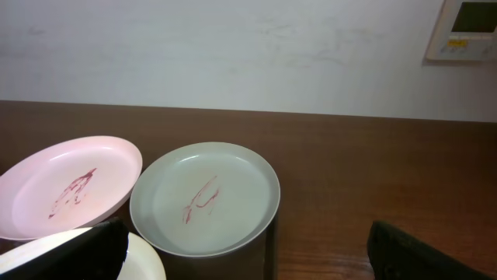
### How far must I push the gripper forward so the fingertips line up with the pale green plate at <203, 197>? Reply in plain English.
The approach-axis offset between the TCP and the pale green plate at <203, 197> is 20.1cm.

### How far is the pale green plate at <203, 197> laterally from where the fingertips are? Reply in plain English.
The off-center distance of the pale green plate at <203, 197> from the gripper centerline is 5.8cm to the left.

